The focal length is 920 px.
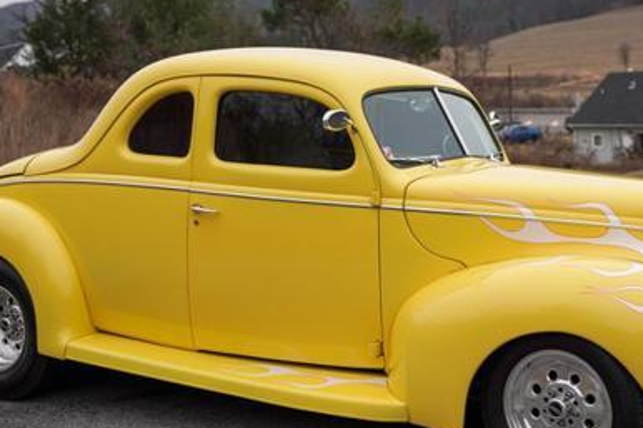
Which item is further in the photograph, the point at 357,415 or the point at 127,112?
the point at 127,112

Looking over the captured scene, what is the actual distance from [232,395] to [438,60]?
3500cm

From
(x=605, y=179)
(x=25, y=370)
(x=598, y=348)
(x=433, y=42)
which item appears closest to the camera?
(x=598, y=348)

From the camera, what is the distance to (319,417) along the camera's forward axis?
5.27 meters

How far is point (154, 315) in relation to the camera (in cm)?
548

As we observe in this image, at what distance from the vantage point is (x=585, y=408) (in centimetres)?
408

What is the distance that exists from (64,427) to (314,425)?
138cm

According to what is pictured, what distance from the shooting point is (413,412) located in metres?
4.43

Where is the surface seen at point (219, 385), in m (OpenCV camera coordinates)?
(-0.54, 0.90, 4.95)

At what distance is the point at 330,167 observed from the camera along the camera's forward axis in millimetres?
4925

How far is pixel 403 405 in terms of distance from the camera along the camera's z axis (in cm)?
444

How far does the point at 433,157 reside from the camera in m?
5.14

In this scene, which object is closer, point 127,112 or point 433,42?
point 127,112

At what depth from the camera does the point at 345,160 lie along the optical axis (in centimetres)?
489

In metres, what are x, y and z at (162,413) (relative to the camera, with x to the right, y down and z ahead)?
(-0.91, 1.15, 5.46)

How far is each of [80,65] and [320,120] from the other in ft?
75.3

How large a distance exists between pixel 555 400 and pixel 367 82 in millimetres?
2028

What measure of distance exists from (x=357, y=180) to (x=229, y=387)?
1.27 meters

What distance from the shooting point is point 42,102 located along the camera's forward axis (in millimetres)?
18547

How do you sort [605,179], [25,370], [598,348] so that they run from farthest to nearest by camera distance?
[25,370], [605,179], [598,348]

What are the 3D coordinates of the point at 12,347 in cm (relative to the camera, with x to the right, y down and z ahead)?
(-191, 82, 590)

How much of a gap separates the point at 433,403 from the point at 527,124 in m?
57.5

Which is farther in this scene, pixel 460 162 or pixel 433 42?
pixel 433 42
